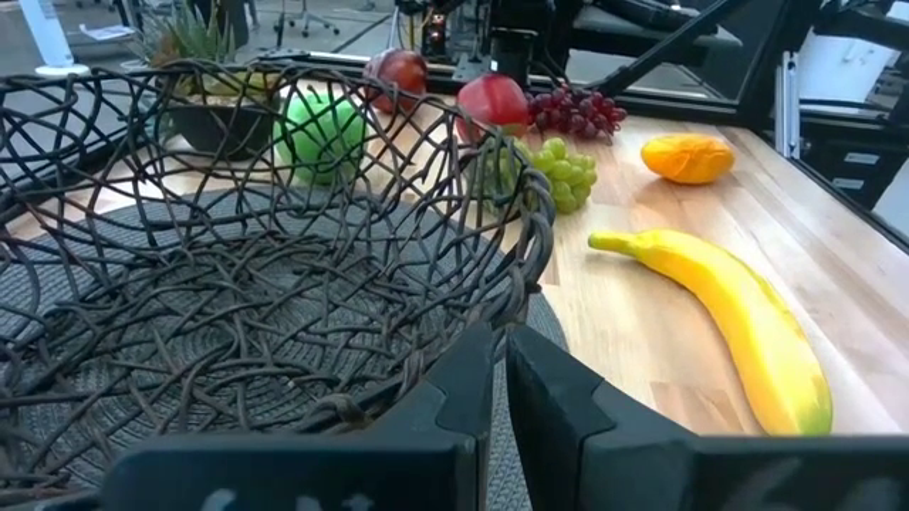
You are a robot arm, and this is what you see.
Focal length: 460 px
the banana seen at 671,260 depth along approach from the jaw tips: 0.167 m
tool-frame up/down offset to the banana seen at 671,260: 0.040 m down
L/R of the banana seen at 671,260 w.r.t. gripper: right
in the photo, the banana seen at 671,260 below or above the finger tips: above
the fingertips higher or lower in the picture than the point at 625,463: higher
